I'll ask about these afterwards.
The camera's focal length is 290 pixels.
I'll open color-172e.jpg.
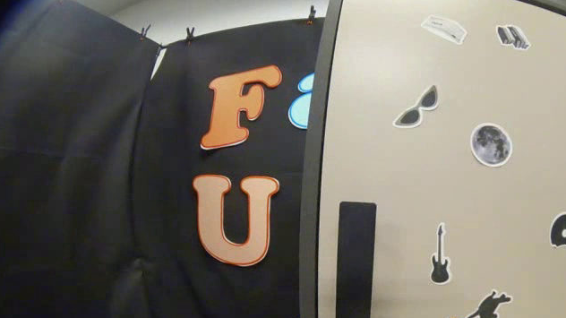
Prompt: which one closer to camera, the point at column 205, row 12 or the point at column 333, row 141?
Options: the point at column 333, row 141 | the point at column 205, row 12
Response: the point at column 333, row 141

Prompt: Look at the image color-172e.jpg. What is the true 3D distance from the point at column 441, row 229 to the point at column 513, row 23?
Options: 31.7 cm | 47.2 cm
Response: 31.7 cm

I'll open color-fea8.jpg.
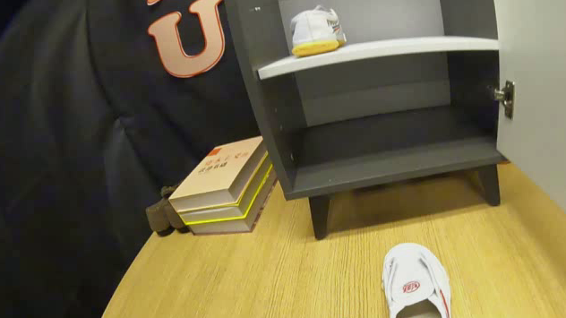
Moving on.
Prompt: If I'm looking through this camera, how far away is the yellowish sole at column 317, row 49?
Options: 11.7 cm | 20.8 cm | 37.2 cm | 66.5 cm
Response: 37.2 cm

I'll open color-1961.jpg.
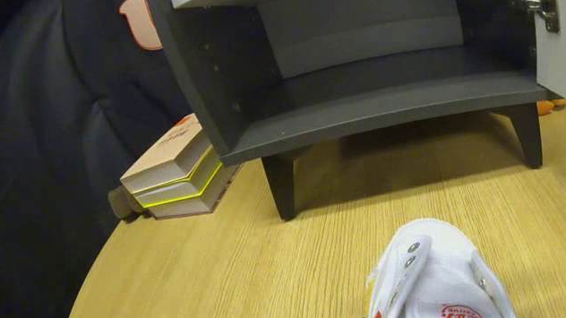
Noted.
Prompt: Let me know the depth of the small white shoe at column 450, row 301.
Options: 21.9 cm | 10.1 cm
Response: 10.1 cm

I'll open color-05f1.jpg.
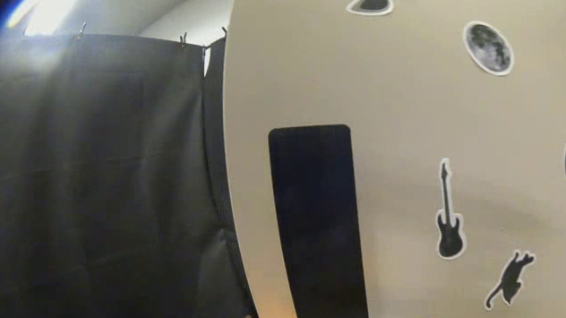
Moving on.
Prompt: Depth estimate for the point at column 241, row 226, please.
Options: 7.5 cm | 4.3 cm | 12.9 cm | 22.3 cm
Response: 12.9 cm

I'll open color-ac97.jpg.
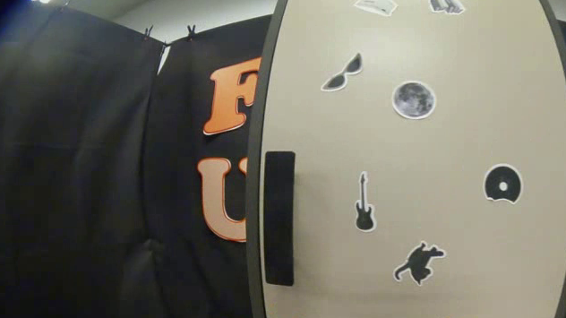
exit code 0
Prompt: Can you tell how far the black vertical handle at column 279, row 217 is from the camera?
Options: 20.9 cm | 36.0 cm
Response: 36.0 cm

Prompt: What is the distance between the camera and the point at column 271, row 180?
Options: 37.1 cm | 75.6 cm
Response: 37.1 cm

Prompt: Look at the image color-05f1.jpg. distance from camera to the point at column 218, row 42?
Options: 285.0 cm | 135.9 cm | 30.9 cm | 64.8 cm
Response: 135.9 cm

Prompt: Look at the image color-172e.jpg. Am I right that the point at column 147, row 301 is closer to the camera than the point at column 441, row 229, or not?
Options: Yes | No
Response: No

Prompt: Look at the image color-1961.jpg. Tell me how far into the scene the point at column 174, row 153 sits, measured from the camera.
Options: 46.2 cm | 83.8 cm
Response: 46.2 cm

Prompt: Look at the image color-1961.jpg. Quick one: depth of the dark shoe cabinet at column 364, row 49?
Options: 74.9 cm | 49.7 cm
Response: 49.7 cm

